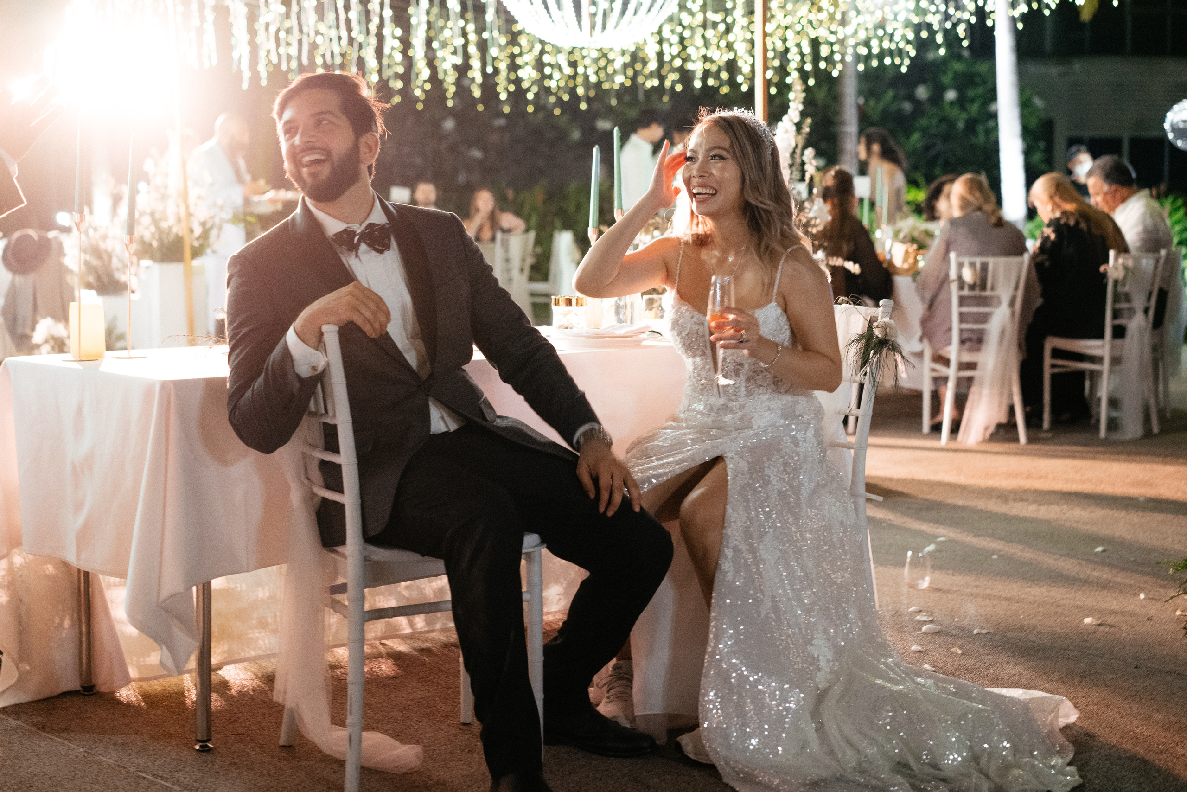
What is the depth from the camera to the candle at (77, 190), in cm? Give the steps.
Edge pixels: (79, 115), (78, 214)
Actual size parallel to the image plane ≈ 22.4 cm
Size in pixels = √((79 - 78)² + (214 - 115)²) = 99 px
Focal length ≈ 1820 px
Distance from the camera = focal length · actual size / size in pixels = 1820 · 22.4 / 99 = 411.8 cm
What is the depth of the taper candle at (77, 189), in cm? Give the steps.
Edge pixels: (79, 115), (78, 214)
Actual size parallel to the image plane ≈ 22.3 cm
Size in pixels = √((79 - 78)² + (214 - 115)²) = 99 px
Distance from the camera = focal length · actual size / size in pixels = 1820 · 22.3 / 99 = 410.0 cm
